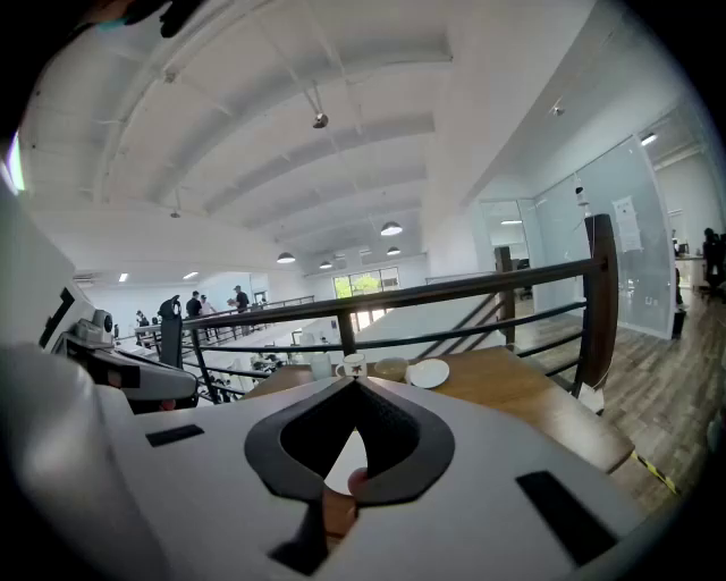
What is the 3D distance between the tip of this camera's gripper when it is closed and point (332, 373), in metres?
0.594

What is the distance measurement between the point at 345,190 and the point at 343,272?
2259 millimetres

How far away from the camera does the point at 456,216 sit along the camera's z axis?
9.040ft

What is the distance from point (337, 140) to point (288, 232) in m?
2.548

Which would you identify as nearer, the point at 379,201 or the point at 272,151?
the point at 272,151

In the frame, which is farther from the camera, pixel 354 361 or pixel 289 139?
pixel 289 139

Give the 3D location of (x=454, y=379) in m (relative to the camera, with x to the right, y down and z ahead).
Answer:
(0.286, 0.275, 0.464)

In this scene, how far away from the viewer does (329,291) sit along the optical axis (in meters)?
5.036

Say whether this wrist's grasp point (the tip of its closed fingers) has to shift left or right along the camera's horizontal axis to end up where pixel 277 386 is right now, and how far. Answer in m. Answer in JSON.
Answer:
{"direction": "left", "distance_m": 0.321}

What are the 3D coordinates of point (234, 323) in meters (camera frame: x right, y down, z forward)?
(-0.796, 0.204, 0.919)

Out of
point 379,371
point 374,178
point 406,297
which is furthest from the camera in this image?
point 374,178

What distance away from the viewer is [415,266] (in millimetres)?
4804

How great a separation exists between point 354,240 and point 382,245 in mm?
851

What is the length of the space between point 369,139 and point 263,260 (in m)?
3.533

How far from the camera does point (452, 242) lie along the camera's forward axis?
3.256 m

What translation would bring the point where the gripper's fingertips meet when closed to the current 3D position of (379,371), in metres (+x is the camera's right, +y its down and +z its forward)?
(0.063, 0.210, 0.424)

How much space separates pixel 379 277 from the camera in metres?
4.803

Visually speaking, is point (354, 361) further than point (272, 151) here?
No

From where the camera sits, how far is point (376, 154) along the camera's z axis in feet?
8.285

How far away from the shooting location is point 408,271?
4808 mm

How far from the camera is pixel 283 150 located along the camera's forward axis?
209.0 cm

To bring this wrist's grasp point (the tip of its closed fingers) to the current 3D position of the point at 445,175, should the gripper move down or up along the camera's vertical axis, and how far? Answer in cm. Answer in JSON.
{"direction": "up", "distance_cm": 195.6}

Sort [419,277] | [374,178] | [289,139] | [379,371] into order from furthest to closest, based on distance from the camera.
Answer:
[419,277] → [374,178] → [289,139] → [379,371]

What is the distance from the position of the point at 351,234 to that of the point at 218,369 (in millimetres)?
4049

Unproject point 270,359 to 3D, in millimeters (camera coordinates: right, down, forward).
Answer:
(-2095, 1554, 3523)

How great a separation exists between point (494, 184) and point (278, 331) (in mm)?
5638

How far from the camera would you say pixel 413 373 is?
53.1cm
